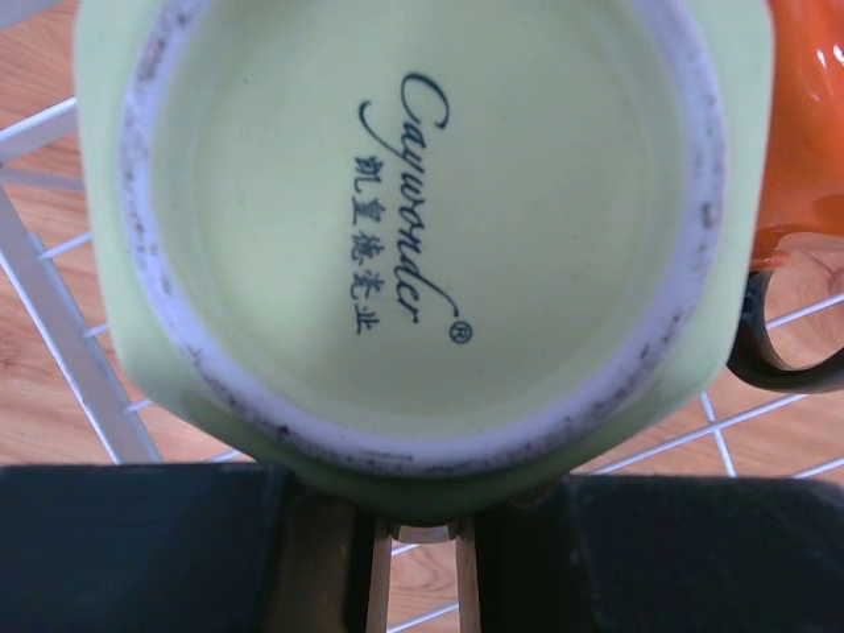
how far the orange mug from gripper fingers
Answer in a sentence.
The distance separating the orange mug from the fingertips is 9.8 centimetres.
